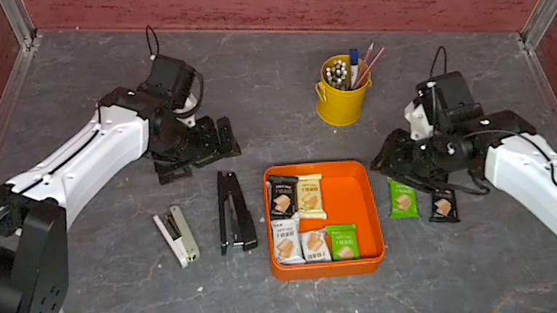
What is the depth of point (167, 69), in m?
0.737
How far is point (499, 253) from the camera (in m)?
0.911
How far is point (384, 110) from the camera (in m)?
1.108
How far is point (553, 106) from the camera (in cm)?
118.1
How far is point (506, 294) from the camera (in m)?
0.868
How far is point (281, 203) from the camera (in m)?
0.930
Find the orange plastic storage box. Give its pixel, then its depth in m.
(323, 216), 0.940 m
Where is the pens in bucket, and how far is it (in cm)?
(351, 74), 104.5 cm
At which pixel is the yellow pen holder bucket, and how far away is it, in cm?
(338, 107), 104.1 cm
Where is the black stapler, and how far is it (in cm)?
(237, 227), 91.3 cm
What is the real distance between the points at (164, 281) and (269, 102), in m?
0.414
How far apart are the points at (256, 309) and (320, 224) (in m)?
0.178
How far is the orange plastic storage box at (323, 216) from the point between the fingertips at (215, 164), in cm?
21.8
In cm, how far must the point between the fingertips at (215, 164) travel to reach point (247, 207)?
10.9
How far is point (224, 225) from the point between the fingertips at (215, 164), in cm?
11.1
